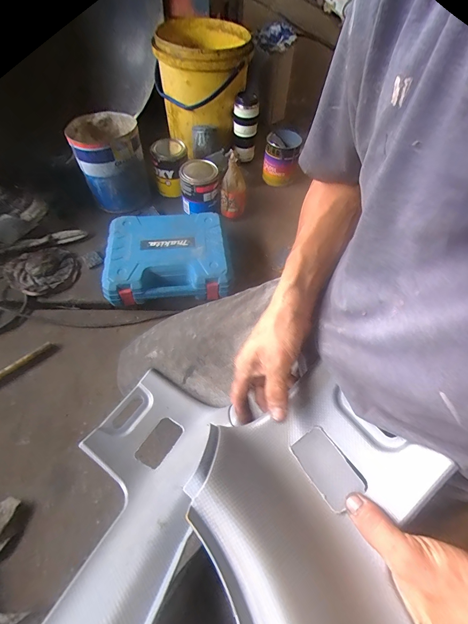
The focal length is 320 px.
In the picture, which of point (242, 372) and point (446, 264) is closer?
point (446, 264)

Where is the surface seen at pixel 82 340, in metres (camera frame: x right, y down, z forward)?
(-0.324, 0.060, 0.673)

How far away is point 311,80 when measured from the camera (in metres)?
1.222

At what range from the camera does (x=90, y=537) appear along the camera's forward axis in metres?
0.493

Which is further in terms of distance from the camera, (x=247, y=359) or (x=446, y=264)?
(x=247, y=359)

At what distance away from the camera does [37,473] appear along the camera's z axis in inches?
20.76

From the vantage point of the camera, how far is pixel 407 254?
0.786ft

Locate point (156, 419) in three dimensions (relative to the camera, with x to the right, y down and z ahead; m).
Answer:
(-0.113, 0.156, 0.460)

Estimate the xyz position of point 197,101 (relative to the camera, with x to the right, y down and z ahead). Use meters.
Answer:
(-0.104, -0.596, 0.896)

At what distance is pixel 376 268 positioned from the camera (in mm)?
269

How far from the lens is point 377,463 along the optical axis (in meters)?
0.283

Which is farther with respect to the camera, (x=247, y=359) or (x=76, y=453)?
(x=76, y=453)

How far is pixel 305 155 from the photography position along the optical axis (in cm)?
36.5

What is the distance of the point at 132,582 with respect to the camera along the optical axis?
0.260 m

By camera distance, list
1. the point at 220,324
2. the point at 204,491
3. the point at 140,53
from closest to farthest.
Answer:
1. the point at 204,491
2. the point at 220,324
3. the point at 140,53

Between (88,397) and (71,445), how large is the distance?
0.291 ft

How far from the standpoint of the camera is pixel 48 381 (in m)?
0.620

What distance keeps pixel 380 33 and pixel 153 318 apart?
1.977ft

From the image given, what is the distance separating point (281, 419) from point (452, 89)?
10.75 inches

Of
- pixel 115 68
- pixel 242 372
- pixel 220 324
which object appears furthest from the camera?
pixel 115 68

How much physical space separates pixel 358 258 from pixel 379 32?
156 millimetres

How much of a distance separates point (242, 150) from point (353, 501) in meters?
1.003

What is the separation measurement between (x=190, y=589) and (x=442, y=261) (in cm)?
33.6
